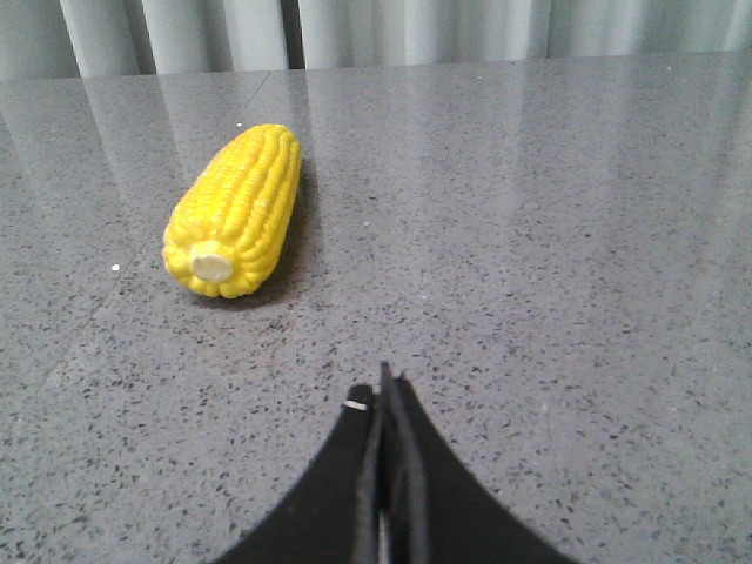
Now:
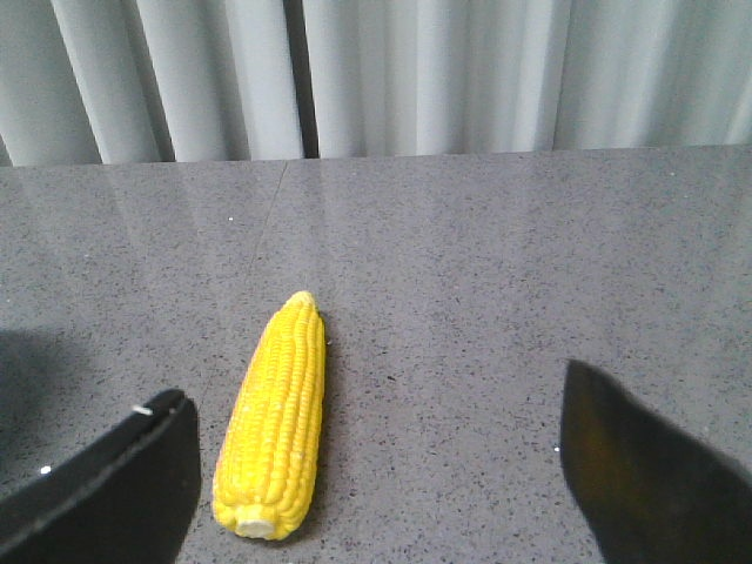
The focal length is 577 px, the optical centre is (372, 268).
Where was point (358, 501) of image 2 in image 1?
[333, 277]
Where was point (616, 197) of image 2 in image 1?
[612, 84]
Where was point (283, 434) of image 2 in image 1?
[246, 185]
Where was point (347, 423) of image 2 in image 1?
[323, 227]
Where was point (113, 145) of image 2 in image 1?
[91, 56]
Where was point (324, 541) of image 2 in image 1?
[293, 304]
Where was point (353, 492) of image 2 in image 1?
[327, 272]
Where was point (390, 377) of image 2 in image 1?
[372, 198]
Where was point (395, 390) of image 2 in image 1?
[377, 206]
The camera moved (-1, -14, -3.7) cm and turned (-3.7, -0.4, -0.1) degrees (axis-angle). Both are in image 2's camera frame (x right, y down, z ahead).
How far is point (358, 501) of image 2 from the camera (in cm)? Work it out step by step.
Match in image 1: (333, 277)
Lens distortion: small
Without the rotation = (333, 277) rotated by (3.7, 0.4, 0.1) degrees = (337, 240)
Parallax in y = 240 - 501 = -261 px
Pixels from centre = 240 - 268 = -28 px
Depth = (focal length * move down - pixels from centre * move ahead) / parallax = (577 * (-14) - (-28) * (-3.7)) / (-261) = (-8078 - 103.6) / (-261) = -8181.6 / (-261) = 31.3 cm
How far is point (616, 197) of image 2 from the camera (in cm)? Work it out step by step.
Match in image 1: (612, 84)
Lens distortion: small
Without the rotation = (612, 84) rotated by (3.7, 0.4, 0.1) degrees = (623, 42)
Parallax in y = 42 - 197 = -155 px
Pixels from centre = 42 - 268 = -226 px
Depth = (focal length * move down - pixels from centre * move ahead) / parallax = (577 * (-14) - (-226) * (-3.7)) / (-155) = (-8078 - 836.2) / (-155) = -8914.2 / (-155) = 57.5 cm
